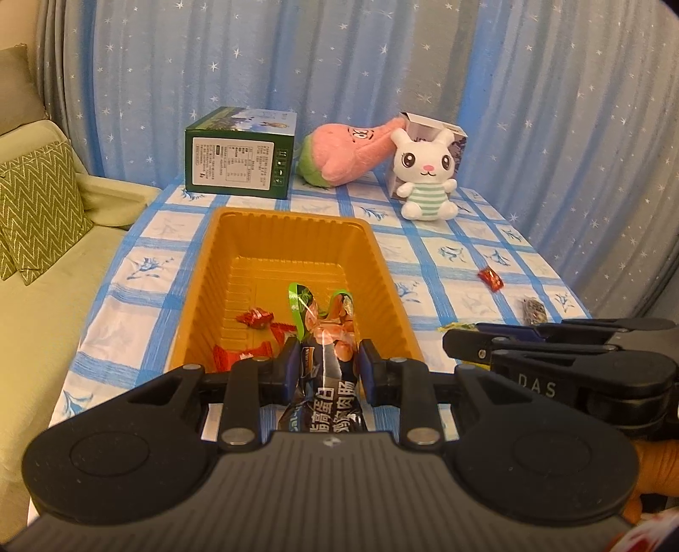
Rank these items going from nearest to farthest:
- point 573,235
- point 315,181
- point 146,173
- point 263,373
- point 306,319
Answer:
1. point 263,373
2. point 306,319
3. point 315,181
4. point 573,235
5. point 146,173

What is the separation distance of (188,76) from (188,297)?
34.54 inches

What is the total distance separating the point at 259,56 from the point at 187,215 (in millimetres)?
554

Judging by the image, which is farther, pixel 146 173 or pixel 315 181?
pixel 146 173

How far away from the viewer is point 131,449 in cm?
4.8

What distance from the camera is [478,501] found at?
39mm

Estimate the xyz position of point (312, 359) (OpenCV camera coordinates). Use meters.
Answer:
(-0.008, 0.041, 0.139)

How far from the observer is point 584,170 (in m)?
0.737

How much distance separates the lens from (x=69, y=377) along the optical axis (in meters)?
0.227

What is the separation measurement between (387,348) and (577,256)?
3.521ft

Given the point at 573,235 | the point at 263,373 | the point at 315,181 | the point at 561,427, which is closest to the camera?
the point at 561,427

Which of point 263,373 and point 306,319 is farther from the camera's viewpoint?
point 306,319

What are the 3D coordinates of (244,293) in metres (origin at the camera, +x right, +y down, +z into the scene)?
(-0.107, 0.030, 0.382)

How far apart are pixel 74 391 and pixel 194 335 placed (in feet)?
0.507

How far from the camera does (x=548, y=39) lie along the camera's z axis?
529 millimetres

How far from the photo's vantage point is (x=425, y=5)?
21.69 inches

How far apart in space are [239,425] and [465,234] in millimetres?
634

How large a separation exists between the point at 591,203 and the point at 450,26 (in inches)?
29.32

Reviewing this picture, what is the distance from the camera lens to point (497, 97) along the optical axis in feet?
2.333

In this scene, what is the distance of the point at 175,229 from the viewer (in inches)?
17.94

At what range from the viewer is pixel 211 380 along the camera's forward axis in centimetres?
9.0

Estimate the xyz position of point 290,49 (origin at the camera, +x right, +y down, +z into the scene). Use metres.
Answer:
(-0.115, -0.621, 0.740)

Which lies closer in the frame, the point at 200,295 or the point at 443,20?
the point at 200,295
